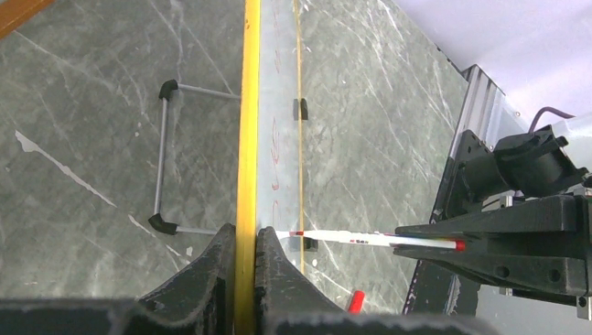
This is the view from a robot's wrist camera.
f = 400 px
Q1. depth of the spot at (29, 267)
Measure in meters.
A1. Approx. 0.280 m.

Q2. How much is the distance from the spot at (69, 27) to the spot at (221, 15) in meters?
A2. Approx. 0.178 m.

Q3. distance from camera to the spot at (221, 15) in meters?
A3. Approx. 0.482 m.

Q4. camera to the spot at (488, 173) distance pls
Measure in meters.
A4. Approx. 0.589 m.

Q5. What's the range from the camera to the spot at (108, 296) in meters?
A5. Approx. 0.303 m.

